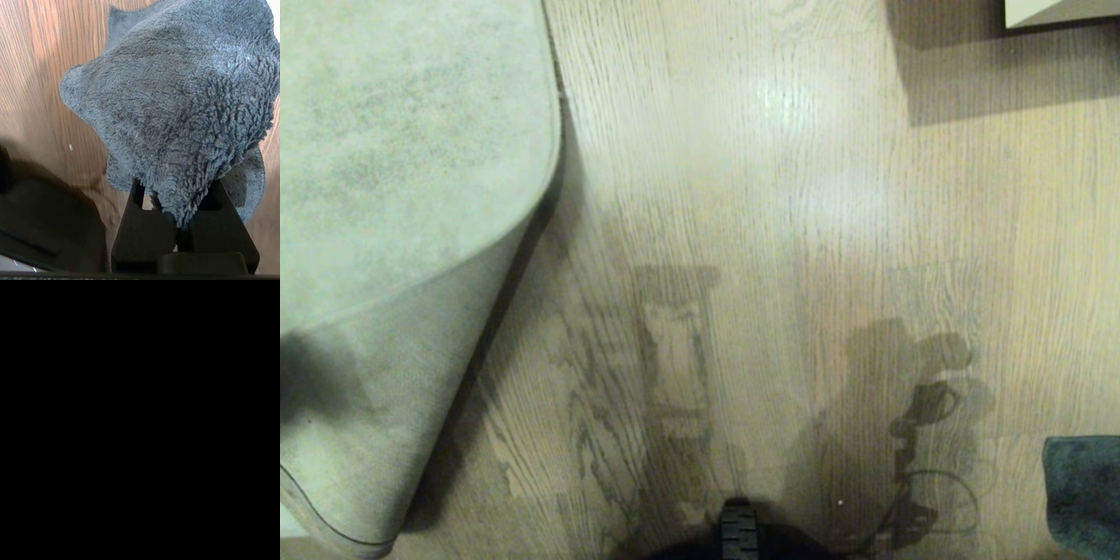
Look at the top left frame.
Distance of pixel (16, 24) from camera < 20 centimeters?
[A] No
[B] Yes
A
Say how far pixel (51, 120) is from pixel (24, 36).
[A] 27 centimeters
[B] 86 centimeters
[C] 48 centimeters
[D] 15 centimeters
D
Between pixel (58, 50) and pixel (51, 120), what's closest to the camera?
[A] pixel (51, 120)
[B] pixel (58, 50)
B
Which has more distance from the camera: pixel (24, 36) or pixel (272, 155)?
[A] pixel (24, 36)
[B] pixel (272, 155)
B
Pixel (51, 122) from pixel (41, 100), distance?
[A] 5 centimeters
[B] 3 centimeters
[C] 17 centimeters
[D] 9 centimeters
A
